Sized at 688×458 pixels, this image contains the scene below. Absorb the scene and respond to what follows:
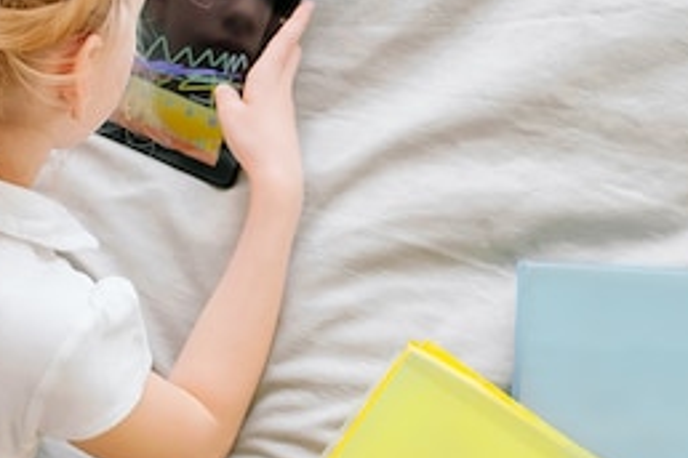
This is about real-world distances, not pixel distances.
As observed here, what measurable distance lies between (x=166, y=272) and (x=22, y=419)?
19 centimetres

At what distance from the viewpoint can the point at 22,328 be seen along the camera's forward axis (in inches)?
32.5

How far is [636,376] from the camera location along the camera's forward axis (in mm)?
940

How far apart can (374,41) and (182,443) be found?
0.96ft

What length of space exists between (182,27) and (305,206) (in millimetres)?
149

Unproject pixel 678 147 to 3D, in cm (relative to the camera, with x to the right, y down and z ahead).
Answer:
(20, -5, 98)

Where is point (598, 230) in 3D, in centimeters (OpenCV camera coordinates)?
(16, 0, 98)

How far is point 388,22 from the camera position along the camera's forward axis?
1039mm

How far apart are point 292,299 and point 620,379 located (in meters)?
0.21

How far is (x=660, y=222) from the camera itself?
975mm

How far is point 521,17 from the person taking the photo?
3.33 ft

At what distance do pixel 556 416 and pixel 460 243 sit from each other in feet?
0.41

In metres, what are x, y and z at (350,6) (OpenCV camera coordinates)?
(0.00, -0.15, 1.05)

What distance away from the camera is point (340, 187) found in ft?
3.33

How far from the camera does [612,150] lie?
0.99m

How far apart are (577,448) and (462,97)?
0.23 metres

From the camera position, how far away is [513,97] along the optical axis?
998 millimetres

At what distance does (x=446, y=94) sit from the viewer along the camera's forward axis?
39.7 inches
